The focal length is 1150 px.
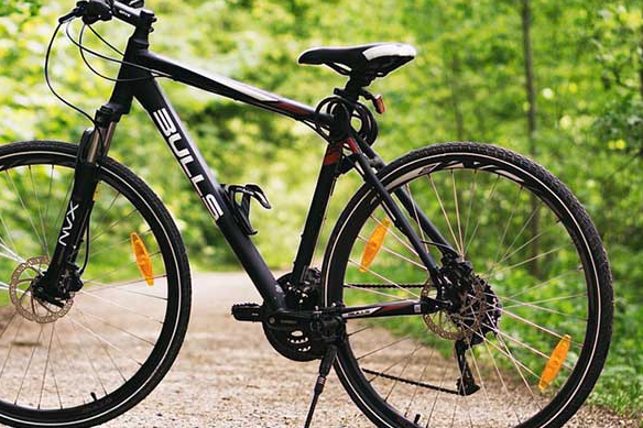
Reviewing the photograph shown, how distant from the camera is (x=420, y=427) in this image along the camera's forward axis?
3.78 metres

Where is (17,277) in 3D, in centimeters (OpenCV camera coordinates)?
(-107, 22, 399)

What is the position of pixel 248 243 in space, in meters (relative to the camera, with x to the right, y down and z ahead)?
(-0.25, 0.10, 3.94)

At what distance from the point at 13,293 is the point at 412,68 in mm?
7447

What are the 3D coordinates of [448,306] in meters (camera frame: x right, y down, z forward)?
(0.41, 0.30, 3.73)

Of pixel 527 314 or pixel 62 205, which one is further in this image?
pixel 527 314

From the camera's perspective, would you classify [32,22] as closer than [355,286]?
No

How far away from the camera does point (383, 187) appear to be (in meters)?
3.79

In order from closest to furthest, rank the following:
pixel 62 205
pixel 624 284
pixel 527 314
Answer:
pixel 62 205, pixel 527 314, pixel 624 284

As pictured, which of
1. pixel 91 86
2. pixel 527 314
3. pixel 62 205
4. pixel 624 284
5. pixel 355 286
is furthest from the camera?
pixel 91 86

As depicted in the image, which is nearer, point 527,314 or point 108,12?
point 108,12

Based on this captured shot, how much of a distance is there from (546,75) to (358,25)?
3.22 m

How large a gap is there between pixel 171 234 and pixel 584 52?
212 inches

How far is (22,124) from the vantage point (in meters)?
9.48

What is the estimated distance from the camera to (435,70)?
1081 centimetres

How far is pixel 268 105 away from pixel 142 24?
0.56 m

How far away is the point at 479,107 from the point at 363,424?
22.1ft

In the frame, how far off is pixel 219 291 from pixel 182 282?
24.1 ft

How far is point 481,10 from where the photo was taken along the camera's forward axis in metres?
9.99

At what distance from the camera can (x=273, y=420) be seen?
14.3 ft

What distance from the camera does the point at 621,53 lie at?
710cm

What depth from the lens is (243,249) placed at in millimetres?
3913

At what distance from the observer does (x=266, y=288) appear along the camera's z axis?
3.86m
